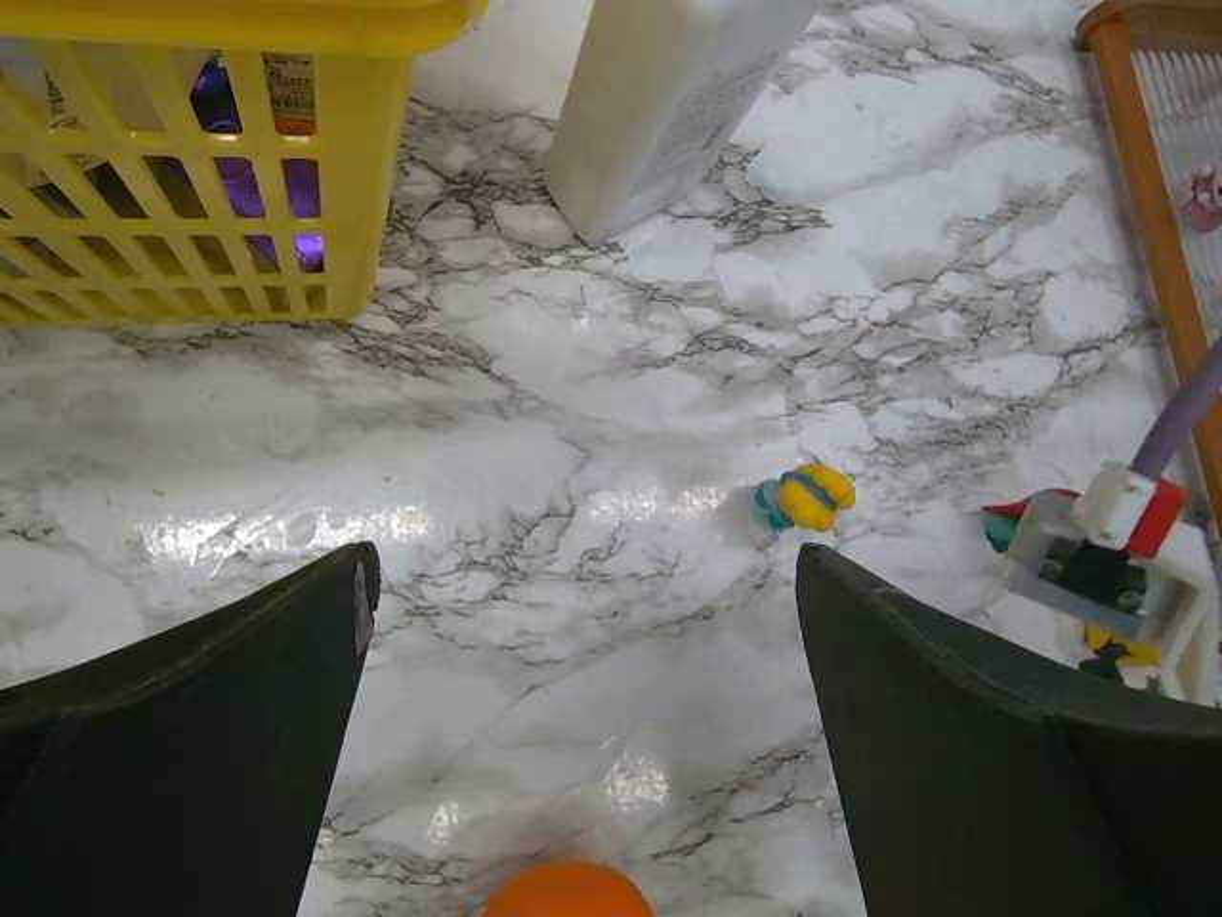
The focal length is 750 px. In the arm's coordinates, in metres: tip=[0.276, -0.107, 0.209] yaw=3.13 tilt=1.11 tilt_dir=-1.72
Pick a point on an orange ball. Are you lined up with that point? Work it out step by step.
Orange ball: pixel (566, 887)
Where the gripper would land if lowered vertically: (488, 601)
Gap right in the image ≈ 0.028 m
Gap up in the image ≈ -0.109 m
Image right, in the arm's axes = (cos(yaw), sin(yaw)) = (cos(3.13), sin(3.13)) = (-1.000, 0.012)
Image up, in the arm's axes = (-sin(yaw), cos(yaw)) = (-0.012, -1.000)
Move = gap right × image right + gap up × image up = 0.028 × (-1.000, 0.012) + (-0.109) × (-0.012, -1.000) = (-0.027, 0.109) m
New position = tip + move = (0.276, -0.107) + (-0.027, 0.109) = (0.249, 0.002) m
Length of the move = √((-0.027)² + 0.109²) = 0.112 m
Lined up (within 0.02 m)? 0.112 ≥ 0.02, so no
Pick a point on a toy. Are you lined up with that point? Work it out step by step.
Toy: pixel (804, 497)
Where the gripper would land if lowered vertically: (488, 601)
Gap right in the image ≈ 0.131 m
Gap up in the image ≈ 0.045 m
Image right, in the arm's axes = (cos(yaw), sin(yaw)) = (cos(3.13), sin(3.13)) = (-1.000, 0.012)
Image up, in the arm's axes = (-sin(yaw), cos(yaw)) = (-0.012, -1.000)
Move = gap right × image right + gap up × image up = 0.131 × (-1.000, 0.012) + 0.045 × (-0.012, -1.000) = (-0.132, -0.043) m
New position = tip + move = (0.276, -0.107) + (-0.132, -0.043) = (0.144, -0.150) m
Length of the move = √((-0.132)² + (-0.043)²) = 0.139 m
Lined up (within 0.02 m)? 0.139 ≥ 0.02, so no
